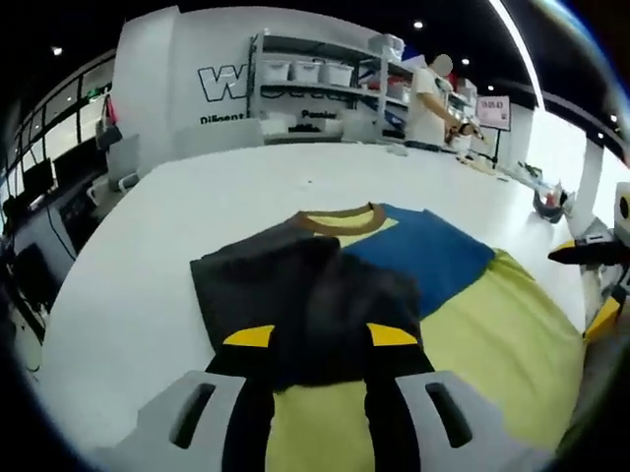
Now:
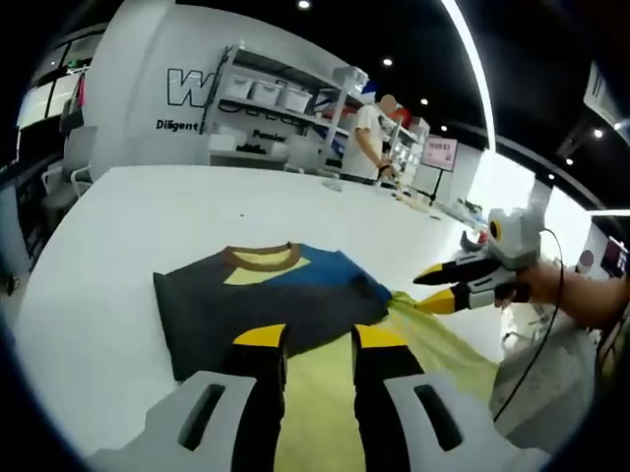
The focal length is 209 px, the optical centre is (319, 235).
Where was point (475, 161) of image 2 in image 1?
[528, 121]
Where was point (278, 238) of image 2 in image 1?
[352, 201]
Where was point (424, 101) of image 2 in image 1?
[466, 61]
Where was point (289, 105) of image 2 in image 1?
[333, 80]
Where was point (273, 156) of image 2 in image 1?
[327, 133]
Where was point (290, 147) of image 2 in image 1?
[344, 122]
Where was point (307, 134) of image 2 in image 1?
[357, 107]
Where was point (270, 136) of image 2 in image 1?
[320, 114]
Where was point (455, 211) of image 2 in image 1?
[517, 175]
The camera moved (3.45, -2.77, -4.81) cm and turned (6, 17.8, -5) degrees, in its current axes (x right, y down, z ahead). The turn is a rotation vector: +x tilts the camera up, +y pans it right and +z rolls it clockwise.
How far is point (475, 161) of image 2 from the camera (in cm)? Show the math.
In image 1: (528, 121)
Lens distortion: too large to triangulate
Estimated depth ~ 396.4 cm
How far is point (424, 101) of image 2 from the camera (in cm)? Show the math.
In image 1: (466, 61)
Lens distortion: too large to triangulate
Estimated depth ~ 342.3 cm
